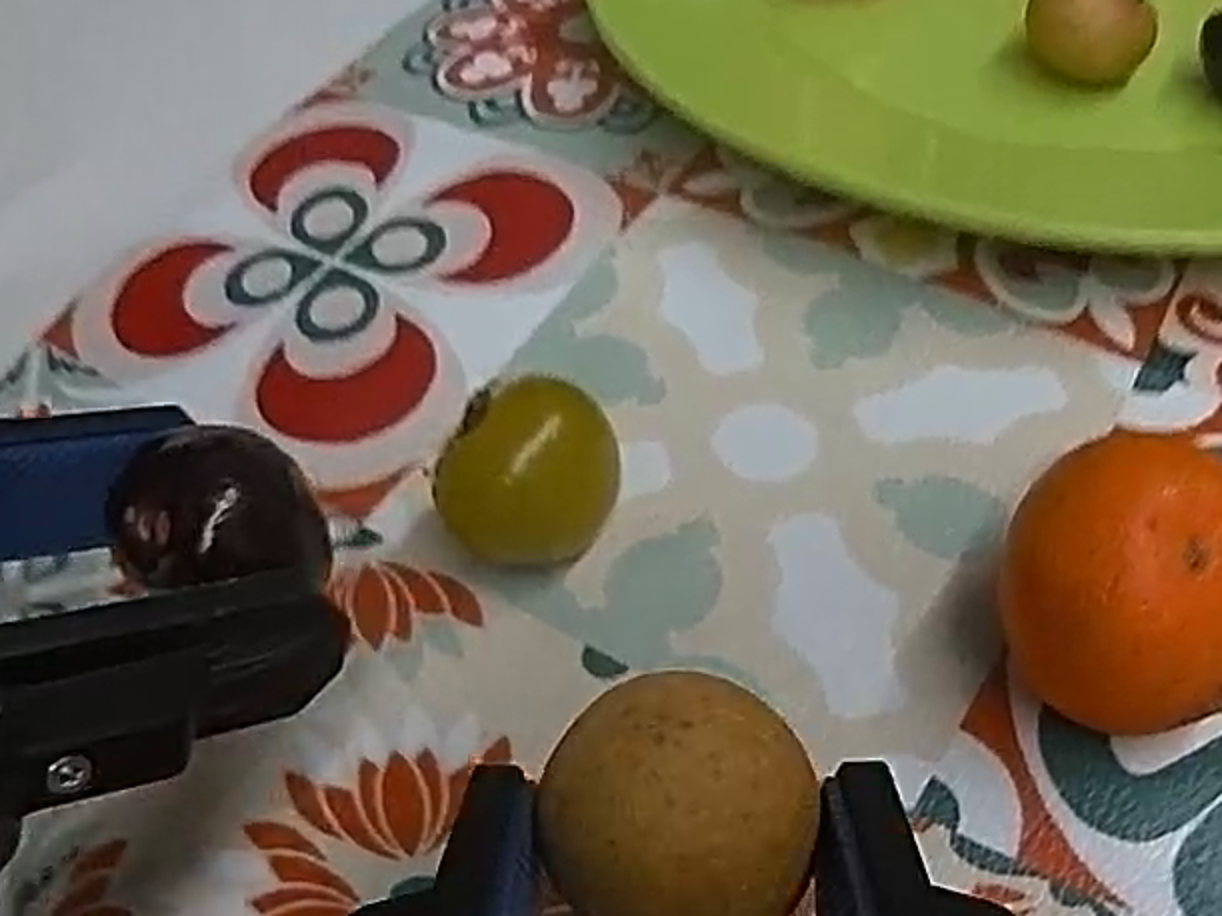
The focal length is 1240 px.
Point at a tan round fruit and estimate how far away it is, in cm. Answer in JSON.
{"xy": [683, 807], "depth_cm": 10.6}
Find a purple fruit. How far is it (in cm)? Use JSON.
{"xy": [217, 507], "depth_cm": 13.0}
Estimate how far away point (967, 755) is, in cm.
16.4
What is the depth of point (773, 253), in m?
0.228
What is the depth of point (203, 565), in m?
0.130
